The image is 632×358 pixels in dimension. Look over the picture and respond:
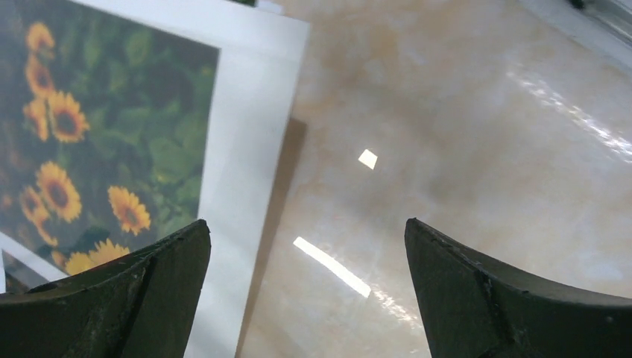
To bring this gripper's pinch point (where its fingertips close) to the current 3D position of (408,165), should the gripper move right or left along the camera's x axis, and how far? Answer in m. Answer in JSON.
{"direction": "right", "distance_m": 0.050}

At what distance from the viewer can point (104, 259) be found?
0.945 feet

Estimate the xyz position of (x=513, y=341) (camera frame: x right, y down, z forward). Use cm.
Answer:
(4.3, 3.5, 6.9)

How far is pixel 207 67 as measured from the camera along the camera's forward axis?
188mm

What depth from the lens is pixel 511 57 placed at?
0.131 metres

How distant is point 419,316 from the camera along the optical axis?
182mm

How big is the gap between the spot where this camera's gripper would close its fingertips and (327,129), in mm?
53

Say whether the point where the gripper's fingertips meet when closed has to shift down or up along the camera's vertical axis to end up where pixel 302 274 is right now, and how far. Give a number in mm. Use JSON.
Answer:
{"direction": "down", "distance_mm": 39}

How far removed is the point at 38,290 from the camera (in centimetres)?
7.3

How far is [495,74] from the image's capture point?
13.5 centimetres

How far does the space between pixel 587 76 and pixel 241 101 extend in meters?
0.162

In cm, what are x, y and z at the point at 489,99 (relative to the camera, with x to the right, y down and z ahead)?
(7.5, -3.5, 13.8)

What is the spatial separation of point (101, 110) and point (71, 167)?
2.80 inches

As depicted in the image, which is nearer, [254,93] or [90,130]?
[254,93]

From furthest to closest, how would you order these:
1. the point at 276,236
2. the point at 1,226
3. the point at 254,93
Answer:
the point at 1,226
the point at 276,236
the point at 254,93

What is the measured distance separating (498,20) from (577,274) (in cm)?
11.7

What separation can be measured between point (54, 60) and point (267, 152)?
0.189 meters

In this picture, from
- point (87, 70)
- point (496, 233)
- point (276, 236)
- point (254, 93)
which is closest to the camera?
point (496, 233)

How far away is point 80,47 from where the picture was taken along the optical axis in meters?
0.224

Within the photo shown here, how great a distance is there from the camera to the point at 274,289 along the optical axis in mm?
218

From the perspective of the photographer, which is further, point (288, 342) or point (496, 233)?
point (288, 342)

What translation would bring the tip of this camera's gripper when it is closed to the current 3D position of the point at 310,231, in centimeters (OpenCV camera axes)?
(0.0, 1.0, 4.5)

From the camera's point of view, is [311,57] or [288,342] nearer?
[311,57]

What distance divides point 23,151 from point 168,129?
184 mm

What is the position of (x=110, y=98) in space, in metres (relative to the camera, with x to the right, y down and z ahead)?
(-0.146, -0.059, 0.226)

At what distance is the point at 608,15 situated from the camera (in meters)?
0.116

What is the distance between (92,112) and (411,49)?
0.755 feet
